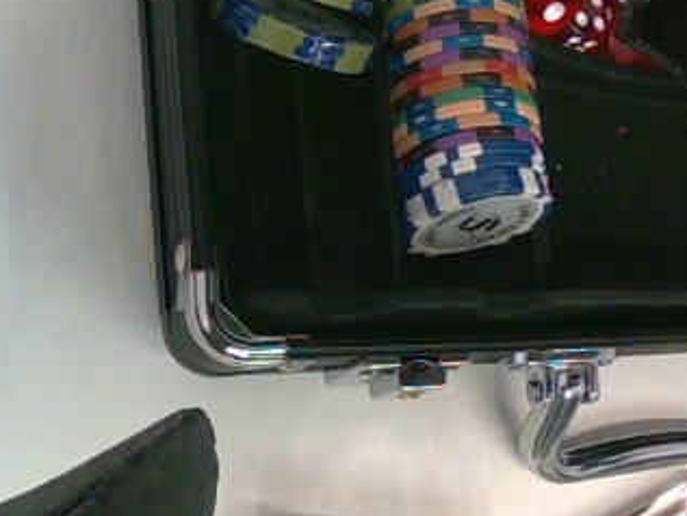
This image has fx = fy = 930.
the depth at the surface at (172, 391)? Reply in plain English.
0.224 m from the camera.
Between the surface at (382, 428) and the surface at (445, 499), how far is it? Reply in plain English.
Straight line: 0.027 m.
Need depth of the surface at (48, 321) from the camera. Reply in plain English.
It's 0.216 m away.
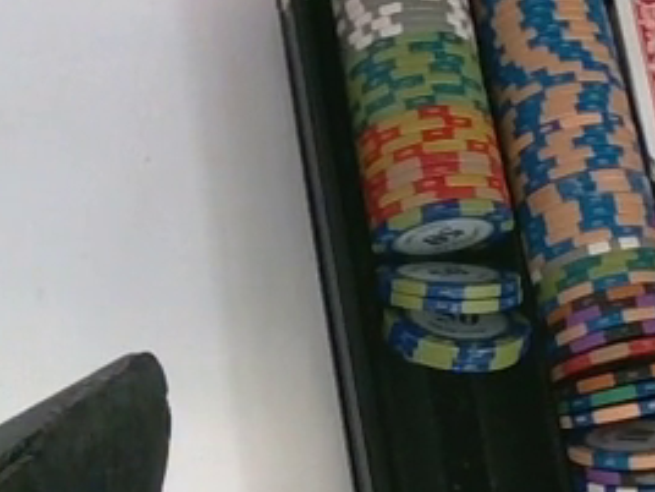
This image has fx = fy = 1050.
the depth at the surface at (453, 108)? Reply in plain English.
0.283 m from the camera.
Between the surface at (648, 42) and the surface at (472, 243), how far is it? Reply in plain English.
Straight line: 0.092 m.
Need depth of the surface at (472, 243) from the camera. Reply in plain English.
It's 0.292 m away.
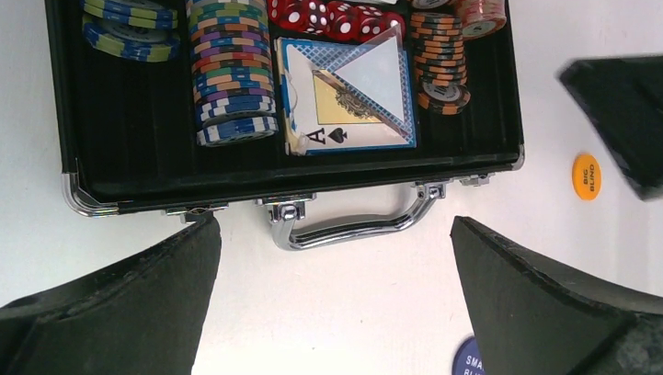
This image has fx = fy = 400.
the depth at the surface at (14, 308)? Reply in plain English.
0.072 m from the camera.
Between the surface at (117, 41) and the surface at (513, 230), how far is it? Reply in plain English.
Straight line: 0.327 m.
Need depth of the surface at (229, 58) from the camera. Reply in plain English.
It's 0.184 m away.
